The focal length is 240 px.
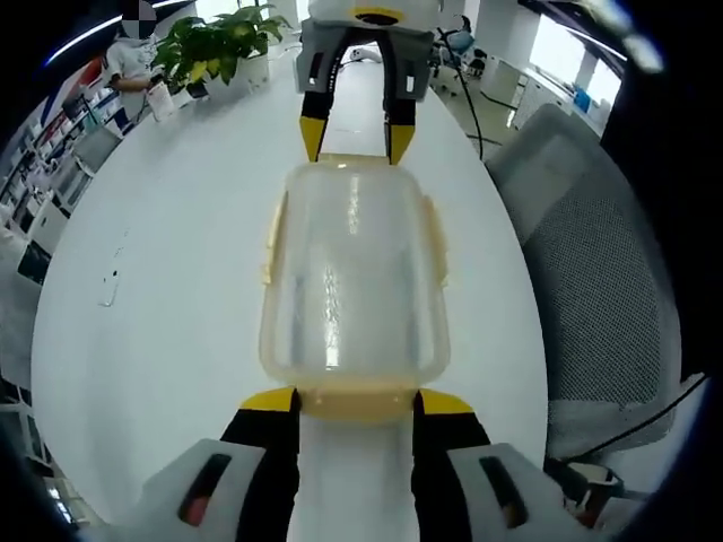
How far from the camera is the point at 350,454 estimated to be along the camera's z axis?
6.40 inches

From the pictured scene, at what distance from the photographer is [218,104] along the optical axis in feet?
1.488

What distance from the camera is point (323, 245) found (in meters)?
0.184

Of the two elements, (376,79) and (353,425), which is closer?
(353,425)

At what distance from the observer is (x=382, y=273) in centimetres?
18.0

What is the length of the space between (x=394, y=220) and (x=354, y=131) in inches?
9.95

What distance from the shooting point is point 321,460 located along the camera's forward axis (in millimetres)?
159

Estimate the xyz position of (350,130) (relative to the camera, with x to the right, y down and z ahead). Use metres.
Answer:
(-0.013, -0.251, 0.348)

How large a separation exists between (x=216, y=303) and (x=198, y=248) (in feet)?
0.273

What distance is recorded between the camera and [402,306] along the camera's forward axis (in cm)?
17.4

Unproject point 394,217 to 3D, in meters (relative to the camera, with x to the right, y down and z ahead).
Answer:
(0.030, -0.052, 0.195)

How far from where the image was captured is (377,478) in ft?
0.502

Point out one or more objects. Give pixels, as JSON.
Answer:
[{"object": "grey mesh chair", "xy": [600, 260]}, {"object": "white table", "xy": [148, 283]}, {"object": "cable", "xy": [478, 129]}, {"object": "clear plastic container", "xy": [353, 278]}, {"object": "potted plant", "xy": [215, 52]}]

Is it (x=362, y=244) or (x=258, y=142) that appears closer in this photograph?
(x=362, y=244)

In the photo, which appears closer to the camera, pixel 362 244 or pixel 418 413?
pixel 418 413

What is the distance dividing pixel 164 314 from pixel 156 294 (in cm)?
3.5

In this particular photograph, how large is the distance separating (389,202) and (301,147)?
221mm

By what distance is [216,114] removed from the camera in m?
0.418
